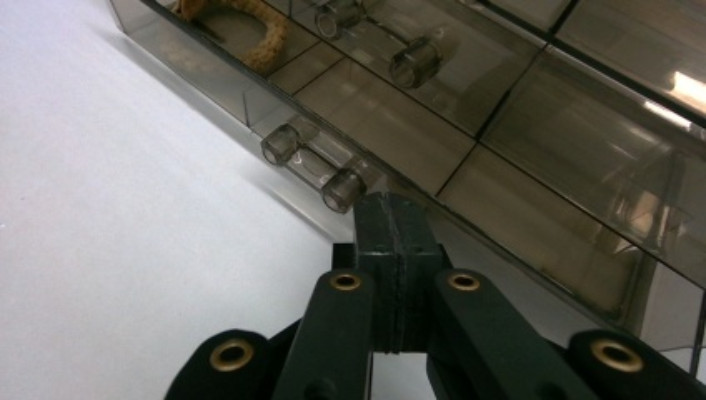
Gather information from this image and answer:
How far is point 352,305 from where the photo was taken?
0.200 ft

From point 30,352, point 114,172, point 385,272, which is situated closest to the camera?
point 385,272

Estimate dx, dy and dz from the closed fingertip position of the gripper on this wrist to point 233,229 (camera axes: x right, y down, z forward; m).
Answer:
(-0.048, 0.003, 0.007)

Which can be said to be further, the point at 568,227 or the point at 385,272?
the point at 568,227

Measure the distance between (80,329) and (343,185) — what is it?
0.08 meters

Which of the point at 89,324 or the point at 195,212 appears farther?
the point at 195,212

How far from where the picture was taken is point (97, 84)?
0.464 ft

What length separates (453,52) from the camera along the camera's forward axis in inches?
3.54

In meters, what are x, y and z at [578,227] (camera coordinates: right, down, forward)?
(0.084, 0.010, 0.134)

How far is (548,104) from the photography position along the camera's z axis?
0.276 feet

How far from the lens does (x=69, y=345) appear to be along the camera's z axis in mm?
96

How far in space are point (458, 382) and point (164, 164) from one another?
116 mm

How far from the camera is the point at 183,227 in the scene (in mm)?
117

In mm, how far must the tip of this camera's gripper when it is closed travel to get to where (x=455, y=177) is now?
44

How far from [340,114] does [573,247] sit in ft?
0.33

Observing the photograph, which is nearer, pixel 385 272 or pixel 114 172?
pixel 385 272

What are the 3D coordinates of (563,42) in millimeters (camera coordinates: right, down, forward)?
(43, -32, 74)

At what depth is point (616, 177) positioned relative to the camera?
8.5 cm

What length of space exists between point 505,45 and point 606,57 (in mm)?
20

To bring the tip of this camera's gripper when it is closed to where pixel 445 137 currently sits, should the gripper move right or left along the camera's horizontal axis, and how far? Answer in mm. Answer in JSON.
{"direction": "right", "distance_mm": 30}

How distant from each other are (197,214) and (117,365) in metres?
0.05

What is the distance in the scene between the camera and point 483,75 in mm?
89

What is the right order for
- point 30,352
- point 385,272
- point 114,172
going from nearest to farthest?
point 385,272 → point 30,352 → point 114,172

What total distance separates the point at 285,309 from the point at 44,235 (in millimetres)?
77

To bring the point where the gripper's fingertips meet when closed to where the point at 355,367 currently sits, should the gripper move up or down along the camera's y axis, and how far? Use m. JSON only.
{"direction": "down", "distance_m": 0.016}

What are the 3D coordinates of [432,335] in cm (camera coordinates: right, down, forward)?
(1.6, 2.7, 7.2)

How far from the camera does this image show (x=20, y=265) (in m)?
0.10
